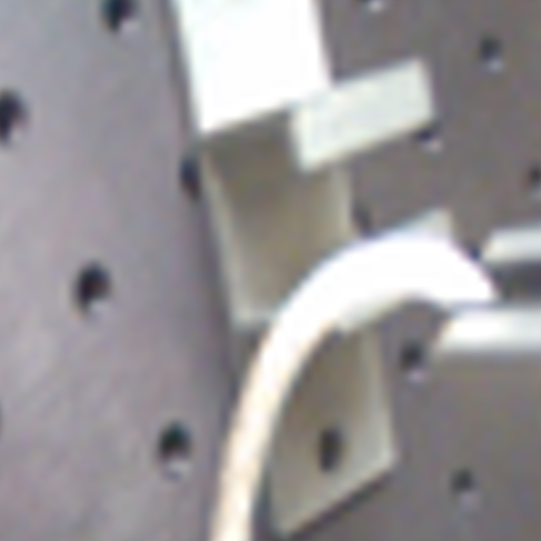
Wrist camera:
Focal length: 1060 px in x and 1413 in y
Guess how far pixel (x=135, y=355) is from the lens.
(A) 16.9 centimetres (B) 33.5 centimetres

(A) 16.9 centimetres

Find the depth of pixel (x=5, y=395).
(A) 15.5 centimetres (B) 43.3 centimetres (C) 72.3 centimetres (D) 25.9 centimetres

(A) 15.5 centimetres

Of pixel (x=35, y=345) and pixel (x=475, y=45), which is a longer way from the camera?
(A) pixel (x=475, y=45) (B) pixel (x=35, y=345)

(A) pixel (x=475, y=45)

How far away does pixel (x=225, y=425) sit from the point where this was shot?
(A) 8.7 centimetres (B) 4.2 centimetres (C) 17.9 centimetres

(C) 17.9 centimetres

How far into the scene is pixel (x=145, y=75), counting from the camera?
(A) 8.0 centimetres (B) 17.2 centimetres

(B) 17.2 centimetres

